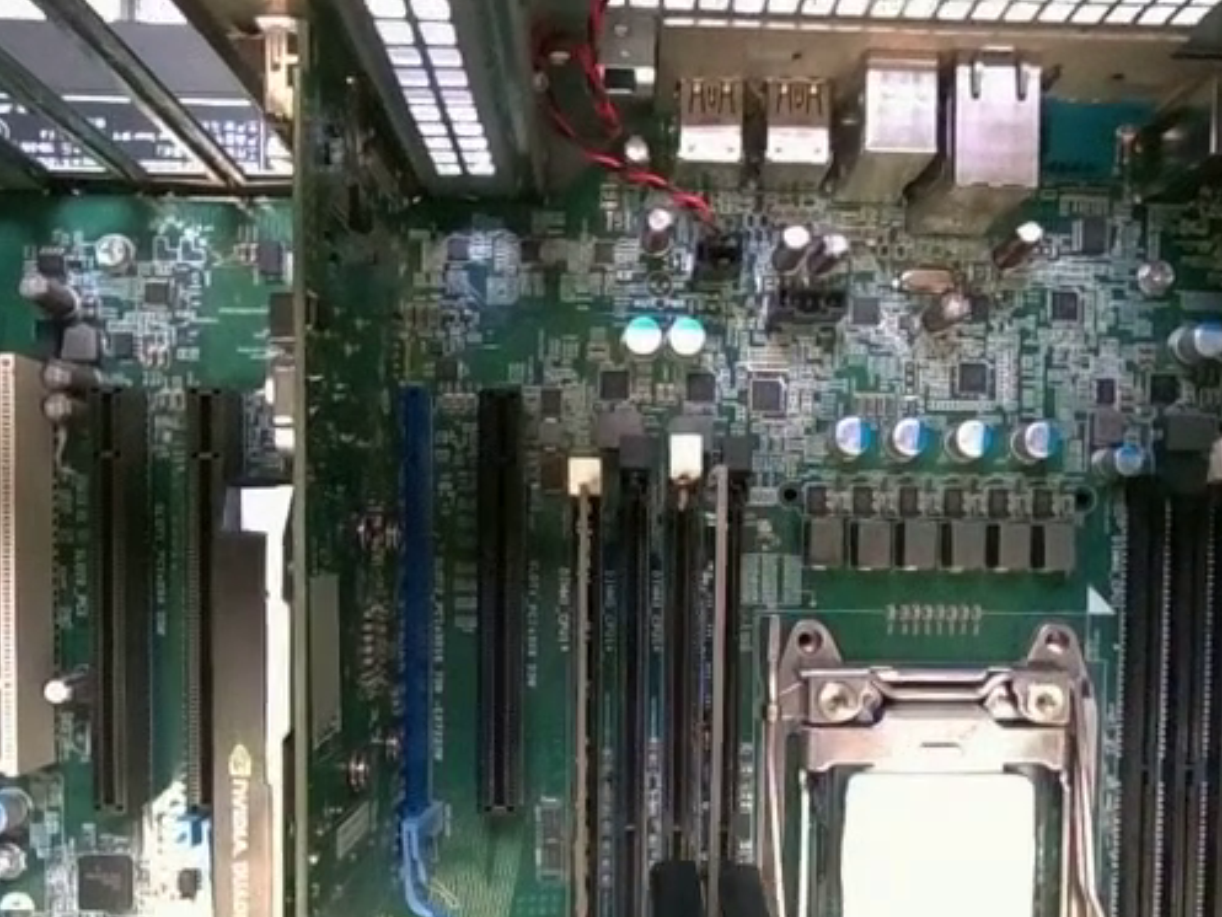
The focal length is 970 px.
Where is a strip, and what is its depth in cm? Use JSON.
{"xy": [500, 411], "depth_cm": 20.6}
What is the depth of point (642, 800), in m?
0.211
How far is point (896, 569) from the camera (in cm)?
21.2
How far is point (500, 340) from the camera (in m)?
0.210
